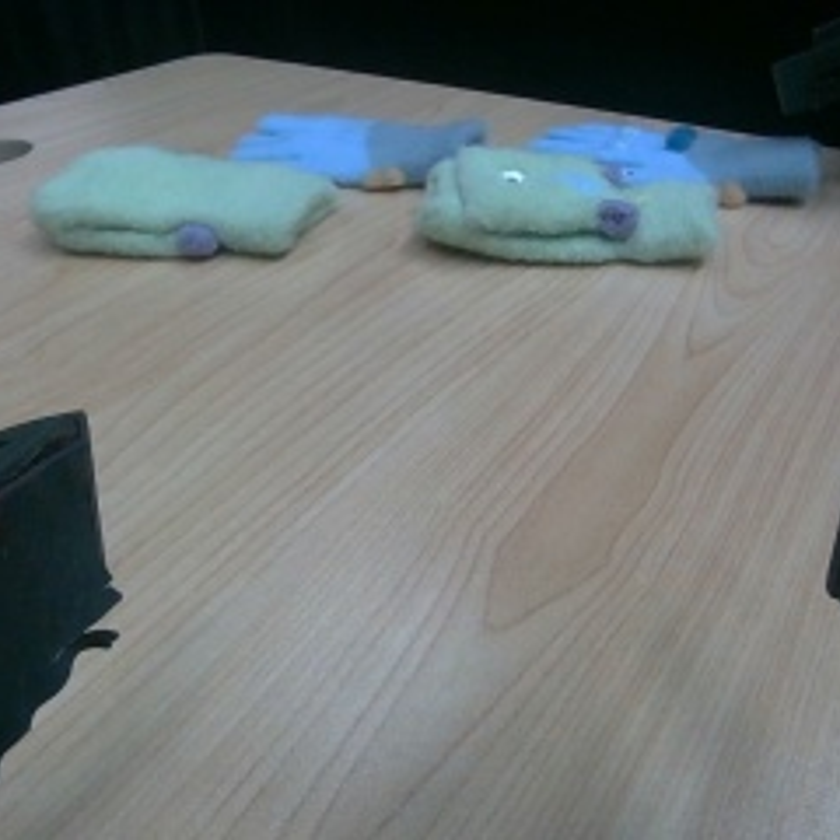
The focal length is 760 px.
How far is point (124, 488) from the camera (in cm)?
19.3
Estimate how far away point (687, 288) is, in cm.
27.6
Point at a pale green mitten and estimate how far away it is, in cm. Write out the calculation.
Pixel: (141, 201)
Edges: (37, 195), (330, 212)
Span in the image = √((330 - 37)² + (212 - 195)²) = 293 px
True span ≈ 11.6 cm
Depth = focal length · true span / span in the image = 760 · 11.6 / 293 = 30.1 cm
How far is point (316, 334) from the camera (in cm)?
25.2
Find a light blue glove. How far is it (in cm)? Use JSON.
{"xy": [365, 152], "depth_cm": 36.4}
